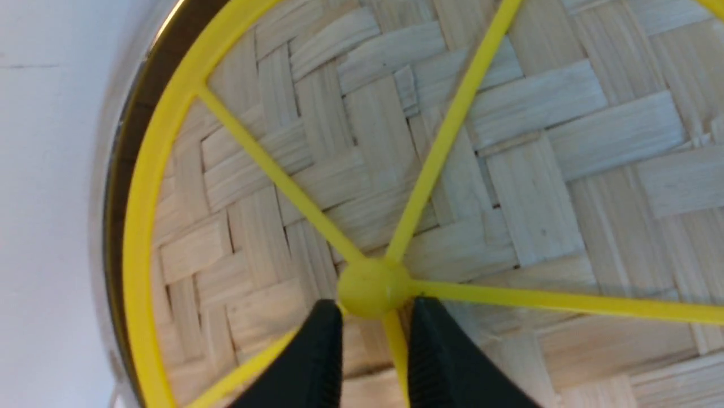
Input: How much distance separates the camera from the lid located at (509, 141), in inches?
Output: roughly 5.2in
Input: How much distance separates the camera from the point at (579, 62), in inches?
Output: roughly 5.1in
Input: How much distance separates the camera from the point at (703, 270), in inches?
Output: roughly 4.4in
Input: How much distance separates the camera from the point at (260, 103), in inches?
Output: roughly 6.3in
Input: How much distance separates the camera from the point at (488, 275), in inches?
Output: roughly 5.1in
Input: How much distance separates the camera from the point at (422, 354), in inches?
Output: roughly 3.8in
